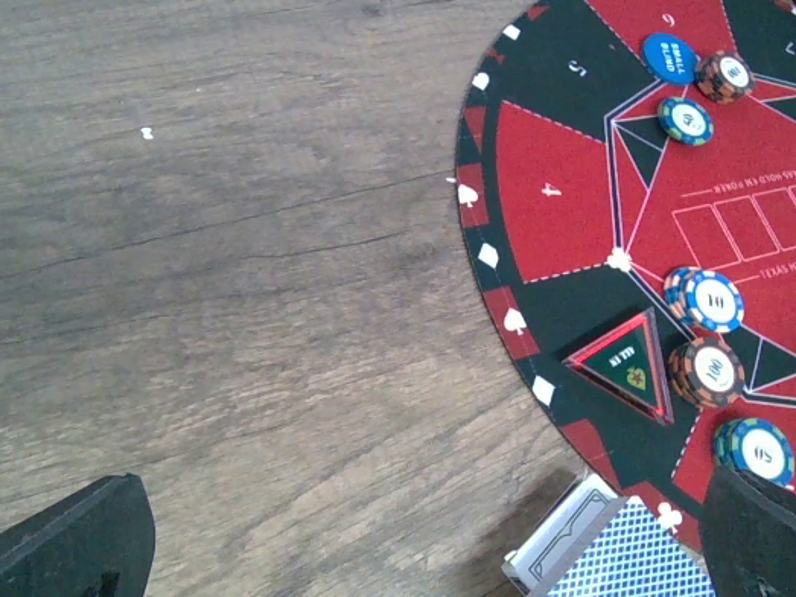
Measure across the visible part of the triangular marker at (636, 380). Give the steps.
Real span ≈ 5.5 cm
Edges: (607, 333), (659, 417)
Apparent span = sqrt((659 - 607)^2 + (417 - 333)^2) = 99 px
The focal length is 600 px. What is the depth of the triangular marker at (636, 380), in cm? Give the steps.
Distance = focal length * real span / apparent span = 600 * 5.5 / 99 = 33.3 cm
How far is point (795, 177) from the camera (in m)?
0.445
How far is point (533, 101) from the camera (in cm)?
41.1
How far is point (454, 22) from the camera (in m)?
0.426
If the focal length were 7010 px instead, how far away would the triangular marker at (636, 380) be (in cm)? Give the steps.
Distance = focal length * real span / apparent span = 7010 * 5.5 / 99 = 389.4 cm
